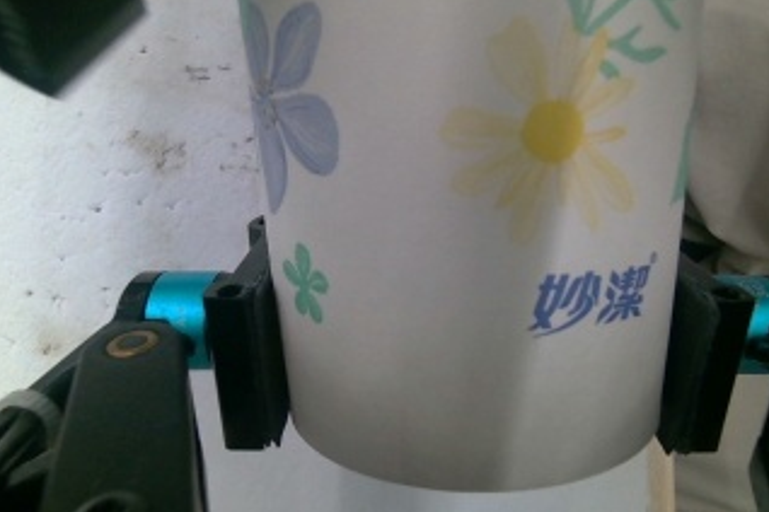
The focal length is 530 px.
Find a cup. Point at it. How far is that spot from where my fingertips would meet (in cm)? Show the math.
Where the fingertips would meet: at (451, 273), depth ≈ 11.4 cm
Cup: at (472, 88), depth ≈ 4.4 cm
Ahead = object depth − fingertip depth = 4.4 − 11.4 = -7.0 cm
Right of the fingertips ≈ -0.4 cm
Down from the fingertips ≈ -2.0 cm
Straight-line distance = √(ahead² + right² + down²) = √((-7.0)² + (-0.4)² + (-2.0)²) = 7.3 cm
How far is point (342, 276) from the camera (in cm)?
5.1
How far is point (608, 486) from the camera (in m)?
0.19
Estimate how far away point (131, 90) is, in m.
0.18
